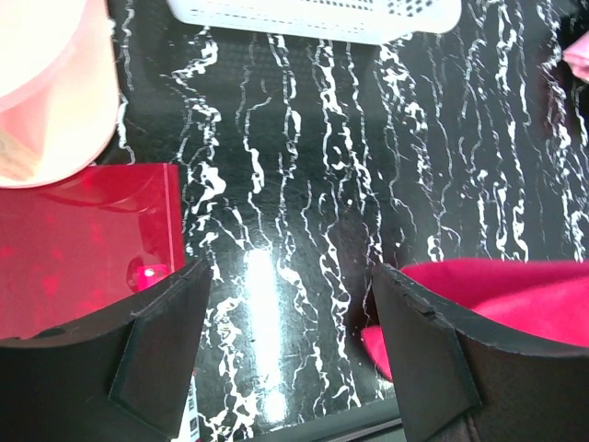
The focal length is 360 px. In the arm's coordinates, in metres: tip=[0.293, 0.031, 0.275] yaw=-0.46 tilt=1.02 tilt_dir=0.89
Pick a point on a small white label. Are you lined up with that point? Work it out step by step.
Small white label: at (189, 427)
Going straight down, the gripper lands at: (211, 265)
Error right in the picture ~ -0.019 m
Error up in the picture ~ -0.167 m
Picture right, in the arm's axes = (cos(yaw), sin(yaw)) = (cos(-0.46), sin(-0.46)) = (0.896, -0.444)
Picture up, in the arm's axes = (-sin(yaw), cos(yaw)) = (0.444, 0.896)
Move = error right * picture right + error up * picture up = -0.019 * (0.896, -0.444) + (-0.167) * (0.444, 0.896) = (-0.091, -0.141) m
New position = tip + move = (0.293, 0.031) + (-0.091, -0.141) = (0.202, -0.110) m
Distance to move = sqrt((-0.091)**2 + (-0.141)**2) = 0.168 m
Lined up (within 0.02 m)? 0.168 >= 0.02, so no
